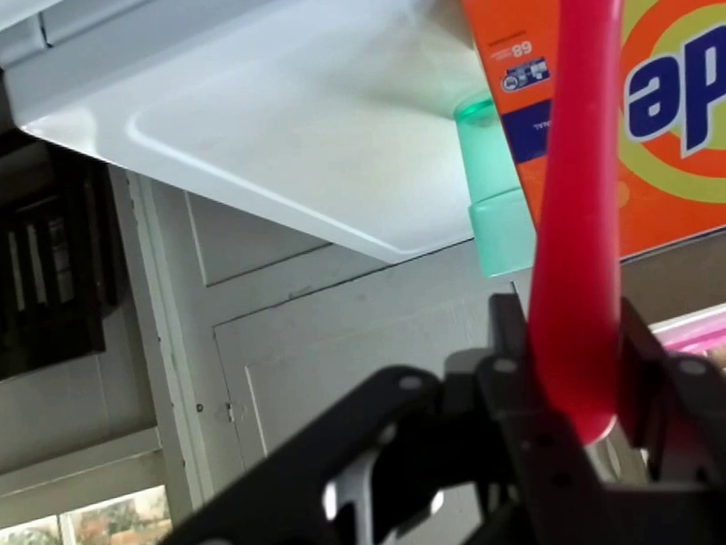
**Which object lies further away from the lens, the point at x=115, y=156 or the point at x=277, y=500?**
The point at x=115, y=156

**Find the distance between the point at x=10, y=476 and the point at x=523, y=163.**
166.1 cm

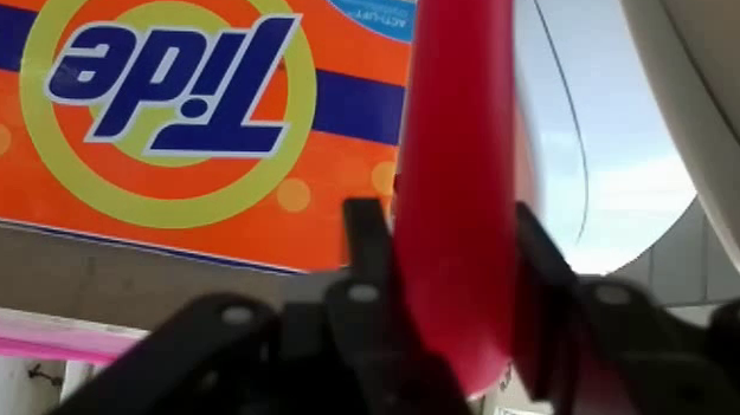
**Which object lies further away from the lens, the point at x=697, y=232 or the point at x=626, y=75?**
The point at x=697, y=232

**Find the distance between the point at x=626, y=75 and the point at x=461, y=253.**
28.1 cm

